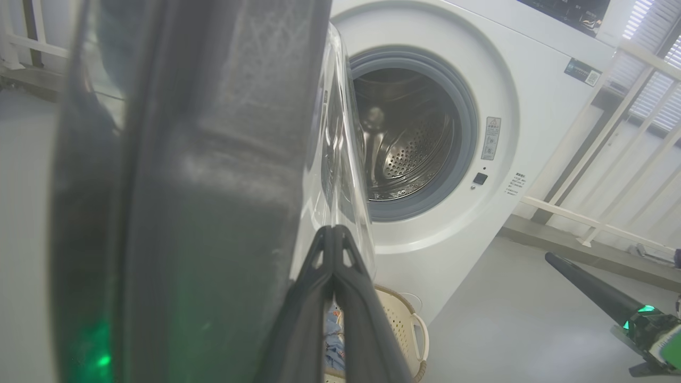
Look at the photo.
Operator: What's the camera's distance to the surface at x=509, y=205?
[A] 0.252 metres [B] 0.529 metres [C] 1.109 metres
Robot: [B]
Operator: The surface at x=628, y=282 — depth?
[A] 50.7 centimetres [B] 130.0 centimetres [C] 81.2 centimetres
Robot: [B]
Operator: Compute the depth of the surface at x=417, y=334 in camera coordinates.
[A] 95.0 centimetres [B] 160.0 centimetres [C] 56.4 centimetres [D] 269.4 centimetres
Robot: [C]
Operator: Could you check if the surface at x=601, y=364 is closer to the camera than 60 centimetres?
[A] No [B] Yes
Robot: [A]
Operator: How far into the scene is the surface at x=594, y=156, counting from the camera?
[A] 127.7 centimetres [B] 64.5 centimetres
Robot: [A]
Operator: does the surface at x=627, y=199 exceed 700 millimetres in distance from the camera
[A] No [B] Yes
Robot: [B]
